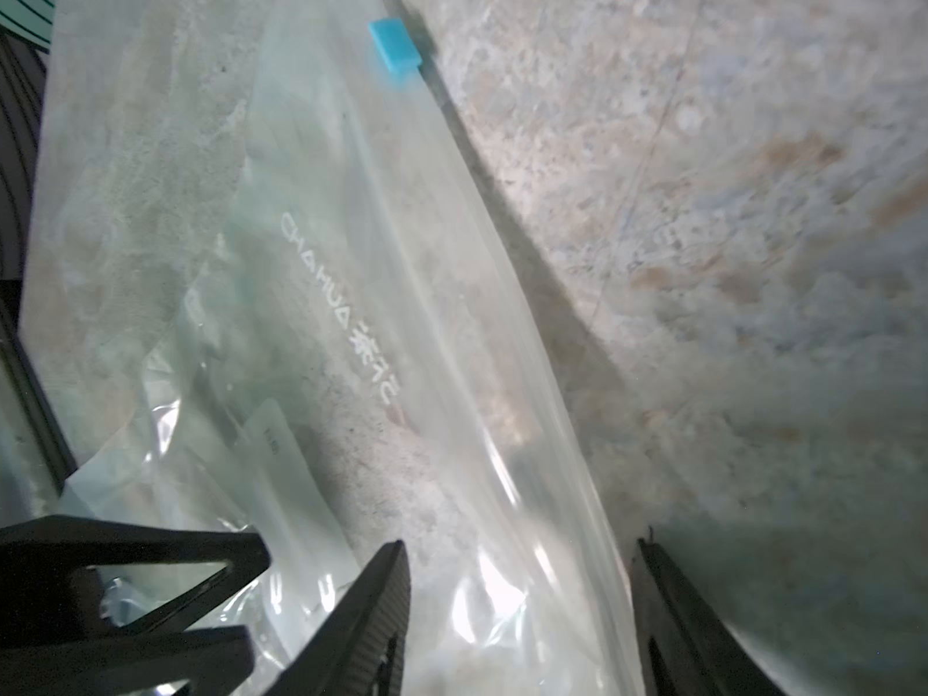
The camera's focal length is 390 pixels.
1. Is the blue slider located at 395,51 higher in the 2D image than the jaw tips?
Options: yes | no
yes
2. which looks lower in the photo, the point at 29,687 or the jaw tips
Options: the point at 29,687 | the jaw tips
the point at 29,687
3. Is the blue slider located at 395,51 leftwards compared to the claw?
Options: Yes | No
Yes
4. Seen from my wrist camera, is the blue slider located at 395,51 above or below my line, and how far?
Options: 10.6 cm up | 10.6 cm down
10.6 cm up
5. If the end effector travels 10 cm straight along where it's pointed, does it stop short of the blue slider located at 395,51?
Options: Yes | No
No
